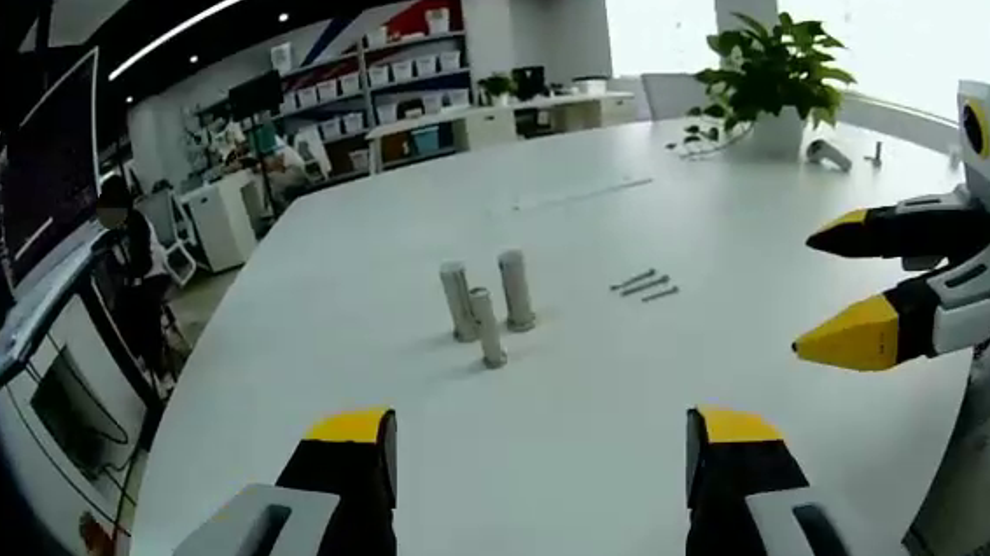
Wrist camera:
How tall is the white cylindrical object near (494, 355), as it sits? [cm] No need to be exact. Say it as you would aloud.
Six centimetres

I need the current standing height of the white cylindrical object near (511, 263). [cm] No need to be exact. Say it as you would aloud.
Six centimetres

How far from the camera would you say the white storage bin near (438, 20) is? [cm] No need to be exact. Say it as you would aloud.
Four hundred thirty-two centimetres

